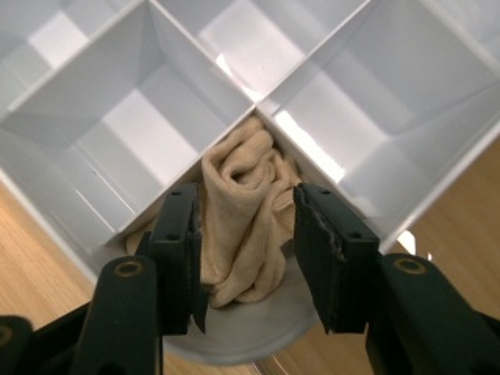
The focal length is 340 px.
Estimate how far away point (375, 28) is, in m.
0.160
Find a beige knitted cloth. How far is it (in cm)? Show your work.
Position in the image: (249, 175)
Opposite edges: (250, 117), (250, 300)
Apparent size = 300 - 117 = 183 px
Physical size ≈ 7.2 cm
Distance from the camera = focal length · physical size / apparent size = 340 · 7.2 / 183 = 13.4 cm
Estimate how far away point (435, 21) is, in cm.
13.7
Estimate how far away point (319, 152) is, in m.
0.182
